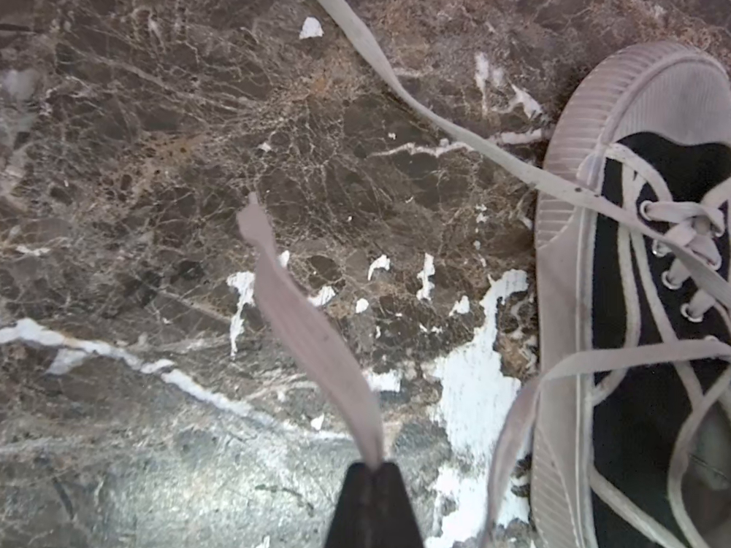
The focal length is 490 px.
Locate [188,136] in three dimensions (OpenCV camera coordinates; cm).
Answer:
(-7.1, -5.2, 19.2)

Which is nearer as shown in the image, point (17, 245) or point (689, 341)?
point (17, 245)

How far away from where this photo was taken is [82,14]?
174 millimetres

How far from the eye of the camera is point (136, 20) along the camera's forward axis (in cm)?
18.0

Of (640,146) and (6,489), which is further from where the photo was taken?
(640,146)

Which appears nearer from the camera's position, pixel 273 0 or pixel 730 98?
pixel 273 0

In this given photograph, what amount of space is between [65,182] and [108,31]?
0.184ft

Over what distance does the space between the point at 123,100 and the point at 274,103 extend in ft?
0.19

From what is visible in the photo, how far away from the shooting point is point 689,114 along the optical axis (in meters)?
0.22

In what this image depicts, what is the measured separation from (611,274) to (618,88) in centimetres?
8.0

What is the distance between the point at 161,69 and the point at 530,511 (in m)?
0.27

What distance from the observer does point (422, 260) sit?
0.763ft

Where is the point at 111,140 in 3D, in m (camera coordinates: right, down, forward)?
(-0.098, -0.049, 0.184)

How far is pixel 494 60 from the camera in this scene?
230 millimetres

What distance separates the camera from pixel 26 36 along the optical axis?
6.69 inches

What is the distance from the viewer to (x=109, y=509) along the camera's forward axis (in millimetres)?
205

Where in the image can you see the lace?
(301, 319)

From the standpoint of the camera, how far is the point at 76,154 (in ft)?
0.59
